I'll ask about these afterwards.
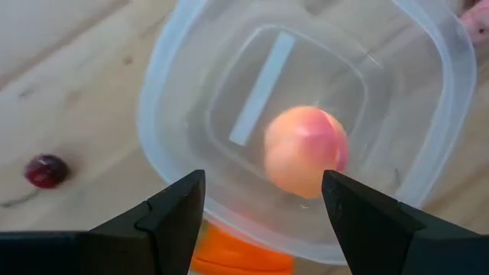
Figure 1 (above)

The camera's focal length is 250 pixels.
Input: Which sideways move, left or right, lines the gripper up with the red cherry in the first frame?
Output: left
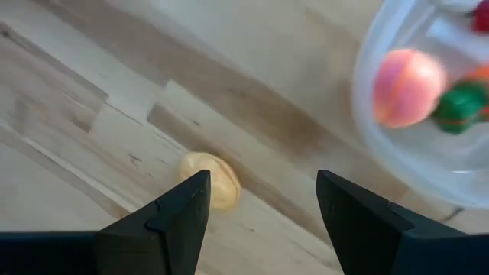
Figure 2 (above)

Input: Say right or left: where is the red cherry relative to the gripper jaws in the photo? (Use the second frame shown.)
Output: right
